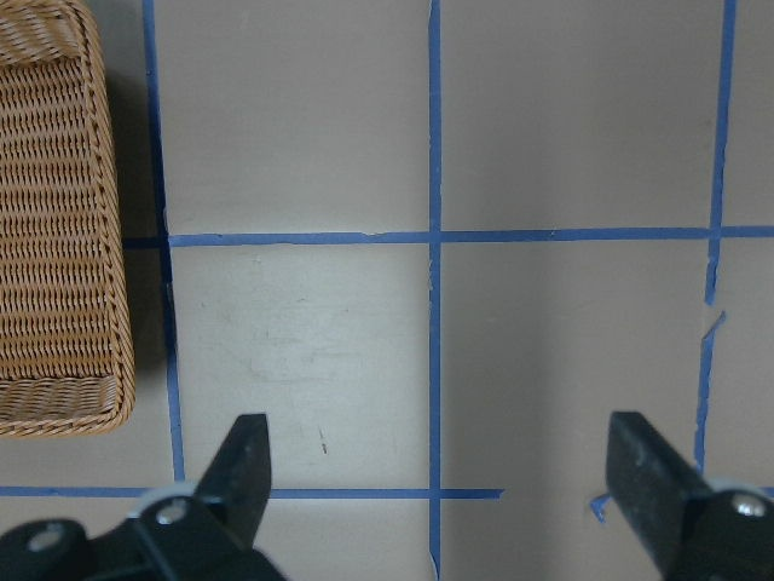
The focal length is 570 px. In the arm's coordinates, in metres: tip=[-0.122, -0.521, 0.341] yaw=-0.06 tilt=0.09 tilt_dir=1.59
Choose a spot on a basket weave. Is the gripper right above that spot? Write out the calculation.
Basket weave: pixel (65, 338)
Where the gripper would land: (422, 288)
Gap right in the picture ≈ -0.309 m
Gap up in the picture ≈ -0.037 m
Picture right, in the arm's axes = (cos(yaw), sin(yaw)) = (cos(-0.06), sin(-0.06)) = (0.998, -0.060)
Picture up, in the arm's axes = (-sin(yaw), cos(yaw)) = (0.060, 0.998)
Move = gap right · picture right + gap up · picture up = -0.309 · (0.998, -0.060) + (-0.037) · (0.060, 0.998) = (-0.311, -0.018) m
Goal = tip + move = (-0.122, -0.521) + (-0.311, -0.018) = (-0.433, -0.539) m
Distance to move = √((-0.311)² + (-0.018)²) = 0.312 m
Lined up (within 0.02 m)? 0.312 ≥ 0.02, so no
